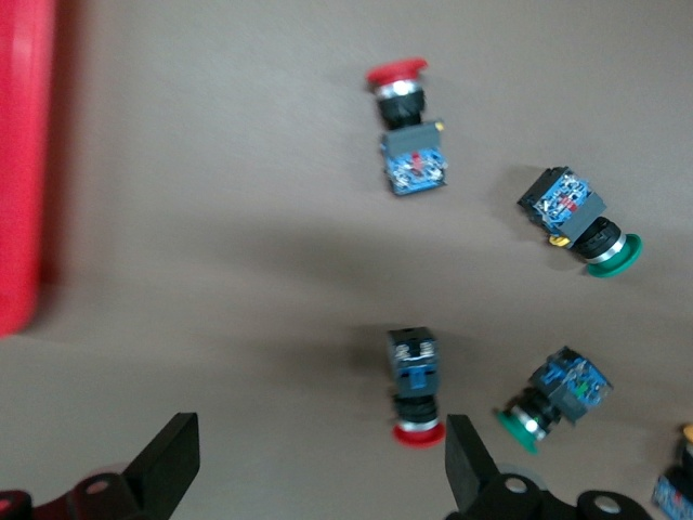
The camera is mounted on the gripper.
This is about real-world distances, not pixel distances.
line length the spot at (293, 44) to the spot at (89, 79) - 13 centimetres
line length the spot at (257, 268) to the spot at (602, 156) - 26 centimetres
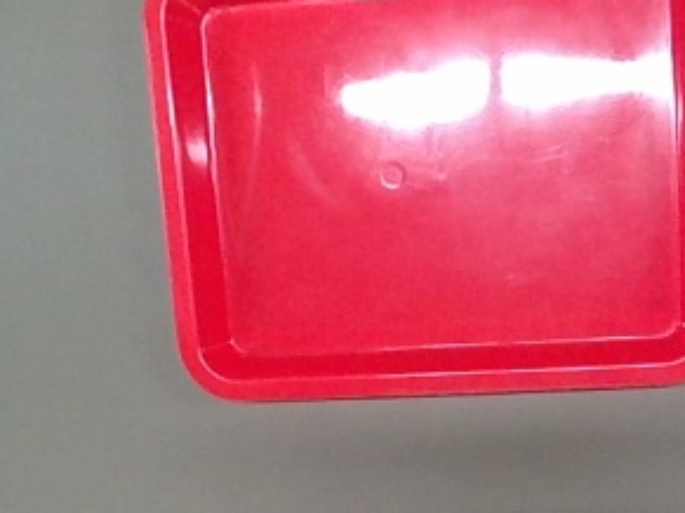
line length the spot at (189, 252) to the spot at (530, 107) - 22 centimetres
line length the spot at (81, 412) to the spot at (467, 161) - 30 centimetres
